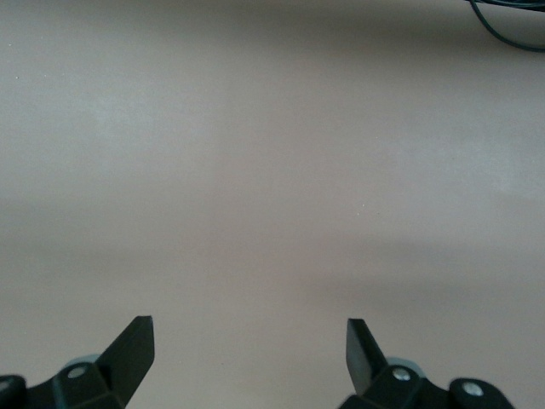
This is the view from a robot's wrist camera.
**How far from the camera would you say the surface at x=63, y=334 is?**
It's roughly 0.564 meters from the lens.

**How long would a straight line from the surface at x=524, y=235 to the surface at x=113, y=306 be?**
That's roughly 0.705 meters.

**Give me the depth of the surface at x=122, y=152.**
The surface at x=122, y=152 sits about 0.528 meters away.

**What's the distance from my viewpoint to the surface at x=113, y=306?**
Its depth is about 0.559 meters.

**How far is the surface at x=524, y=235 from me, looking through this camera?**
0.547 meters or so.

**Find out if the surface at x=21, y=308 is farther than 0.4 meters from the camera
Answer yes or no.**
yes

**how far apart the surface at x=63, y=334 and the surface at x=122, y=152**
approx 0.332 meters

